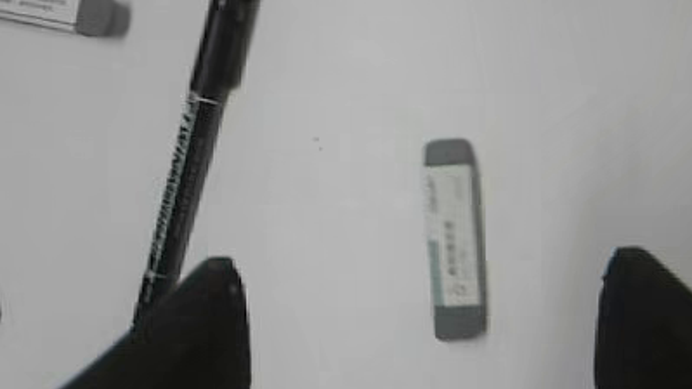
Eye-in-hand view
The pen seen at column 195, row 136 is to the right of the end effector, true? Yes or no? No
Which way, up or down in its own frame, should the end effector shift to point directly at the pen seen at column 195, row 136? Down
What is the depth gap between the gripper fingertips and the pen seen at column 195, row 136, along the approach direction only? ~6.6 in
